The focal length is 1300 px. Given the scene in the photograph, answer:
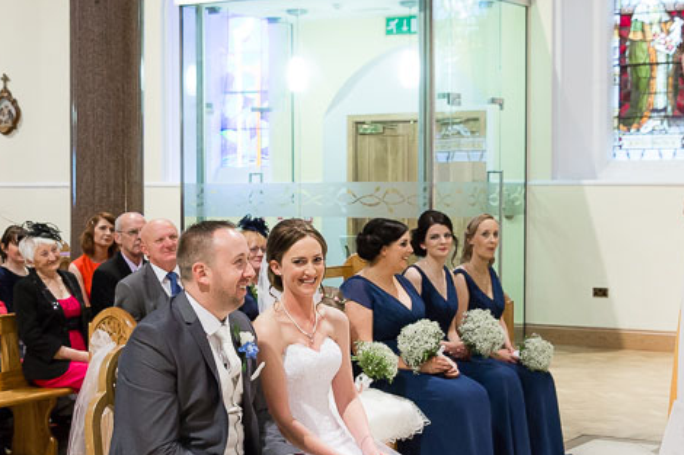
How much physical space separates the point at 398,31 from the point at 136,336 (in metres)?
7.36

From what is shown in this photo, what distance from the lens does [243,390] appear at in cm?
374

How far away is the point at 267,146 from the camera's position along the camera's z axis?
10924 millimetres

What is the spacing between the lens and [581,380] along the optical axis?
10.3 metres

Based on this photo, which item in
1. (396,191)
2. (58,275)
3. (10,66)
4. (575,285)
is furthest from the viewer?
(10,66)

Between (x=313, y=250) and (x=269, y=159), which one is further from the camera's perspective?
(x=269, y=159)

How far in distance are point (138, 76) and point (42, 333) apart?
1726 mm

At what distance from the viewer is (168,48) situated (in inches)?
581

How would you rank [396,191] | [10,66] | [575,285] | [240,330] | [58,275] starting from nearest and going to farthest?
[240,330] < [58,275] < [396,191] < [575,285] < [10,66]

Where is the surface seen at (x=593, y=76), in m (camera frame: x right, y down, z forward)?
(2.43, -1.46, 12.65)

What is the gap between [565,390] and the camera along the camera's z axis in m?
9.82

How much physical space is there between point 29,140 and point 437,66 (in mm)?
6645

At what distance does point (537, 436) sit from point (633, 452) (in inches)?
35.4

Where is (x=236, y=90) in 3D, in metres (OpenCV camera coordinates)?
(-0.88, -1.14, 10.99)

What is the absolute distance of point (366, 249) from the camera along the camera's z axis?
615 centimetres

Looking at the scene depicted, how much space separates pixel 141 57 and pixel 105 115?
1.49ft

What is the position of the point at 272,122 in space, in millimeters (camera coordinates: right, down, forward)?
(-578, -874, 10965)

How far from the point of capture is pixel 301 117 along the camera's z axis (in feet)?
35.8

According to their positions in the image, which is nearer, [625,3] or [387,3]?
[387,3]

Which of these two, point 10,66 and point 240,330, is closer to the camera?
point 240,330

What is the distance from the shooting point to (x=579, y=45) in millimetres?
12637

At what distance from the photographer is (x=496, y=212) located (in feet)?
39.3

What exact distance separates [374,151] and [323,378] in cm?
657
